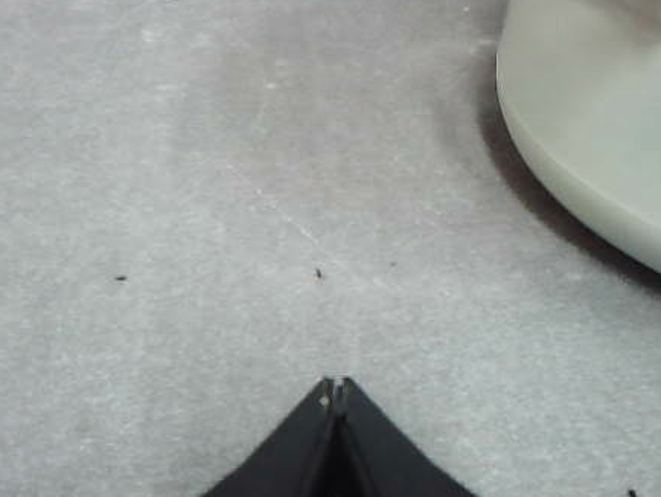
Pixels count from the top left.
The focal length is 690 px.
Seen from the camera, the spot at pixel (250, 493) lies at a depth of 87 mm.
The spot at pixel (276, 137) and the spot at pixel (401, 374) differ in depth, and the closer of them is the spot at pixel (401, 374).
distance from the spot at pixel (276, 137) to the spot at pixel (401, 374) is roughly 140 mm
From the look of it, the spot at pixel (363, 32) is 393 mm from the camera.
The z-distance from the camera to the spot at pixel (96, 415) is 210 mm.
Comparing the spot at pixel (250, 410) with the spot at pixel (78, 227), the object at greater depth is the spot at pixel (78, 227).
